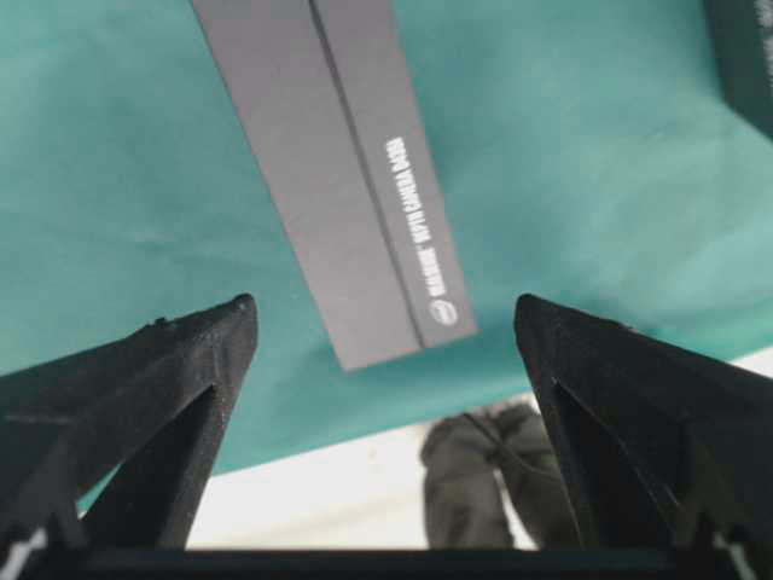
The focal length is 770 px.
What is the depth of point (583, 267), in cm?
36.9
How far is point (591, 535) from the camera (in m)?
0.122
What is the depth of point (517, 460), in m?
1.093
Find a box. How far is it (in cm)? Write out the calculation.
Position in the image: (338, 168)
Opposite edges: (269, 186), (425, 140)
Size in the image = sqrt((425 - 269)^2 + (186 - 140)^2) = 163 px
Physical size ≈ 4.9 cm
Distance from the camera = focal length * physical size / size in the image = 770 * 4.9 / 163 = 23.1 cm
